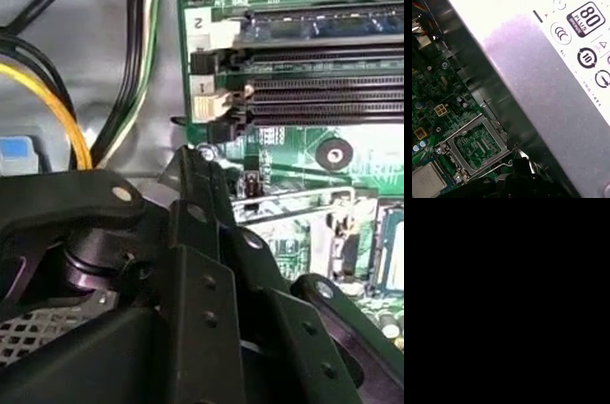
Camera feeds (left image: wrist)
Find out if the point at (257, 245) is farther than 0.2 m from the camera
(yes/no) No.
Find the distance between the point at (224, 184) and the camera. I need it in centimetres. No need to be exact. 15 cm.
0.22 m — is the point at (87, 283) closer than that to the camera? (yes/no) Yes.
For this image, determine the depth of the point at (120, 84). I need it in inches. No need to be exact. 7 in.
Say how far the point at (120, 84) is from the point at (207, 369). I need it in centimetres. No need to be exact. 13 cm.
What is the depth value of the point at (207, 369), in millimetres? 71 mm.
